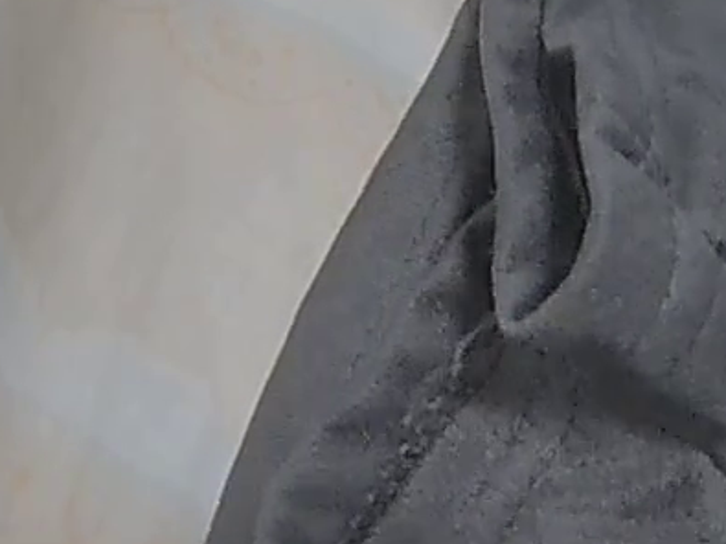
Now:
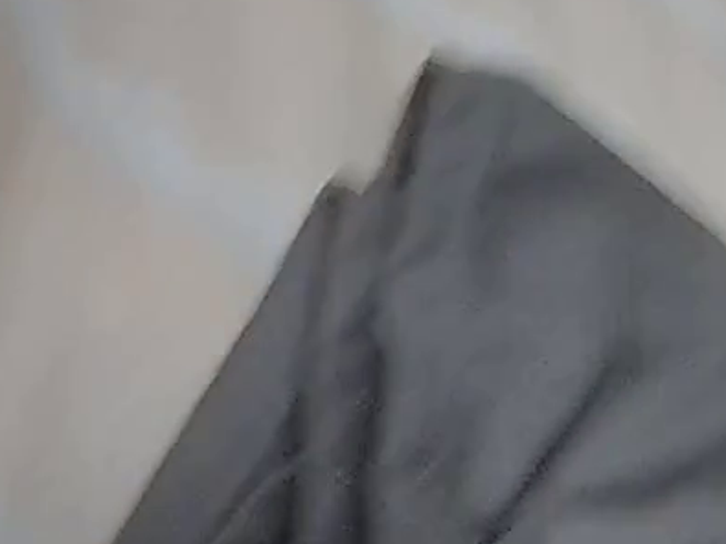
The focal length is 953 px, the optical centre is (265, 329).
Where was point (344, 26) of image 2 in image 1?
out of view
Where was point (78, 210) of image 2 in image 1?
[169, 24]
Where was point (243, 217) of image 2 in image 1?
[356, 26]
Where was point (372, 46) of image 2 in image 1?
out of view
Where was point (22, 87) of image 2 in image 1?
out of view
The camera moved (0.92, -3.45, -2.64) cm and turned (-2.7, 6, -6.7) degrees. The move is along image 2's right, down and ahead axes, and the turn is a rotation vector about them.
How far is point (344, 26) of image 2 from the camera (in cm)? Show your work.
In image 1: out of view, so can't triangulate
Depth: about 20.2 cm
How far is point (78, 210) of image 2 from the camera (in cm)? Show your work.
In image 1: (169, 24)
Lens distortion: too large to triangulate
Depth: about 16.3 cm
